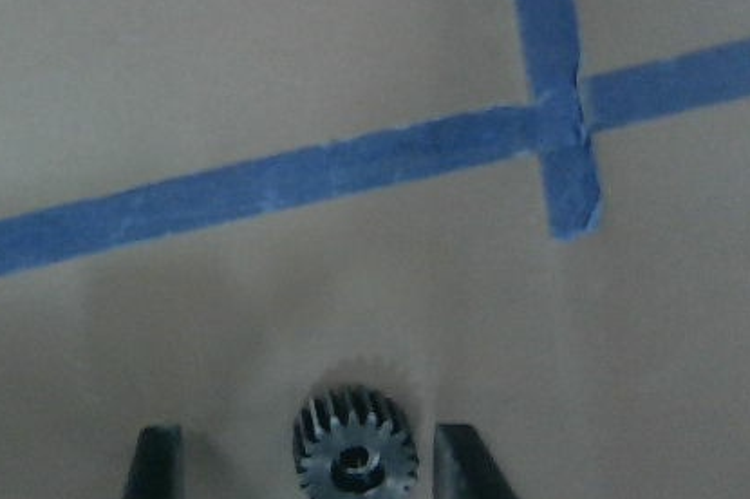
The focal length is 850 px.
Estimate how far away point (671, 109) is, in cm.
15.2
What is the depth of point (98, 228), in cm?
15.5
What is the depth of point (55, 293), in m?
0.159
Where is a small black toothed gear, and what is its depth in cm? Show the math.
Location: (355, 456)
Edge pixels: (297, 467), (411, 436)
Size in pixels = √((411 - 297)² + (467 - 436)²) = 118 px
True size ≈ 2.3 cm
Distance = focal length · true size / size in pixels = 850 · 2.3 / 118 = 16.6 cm
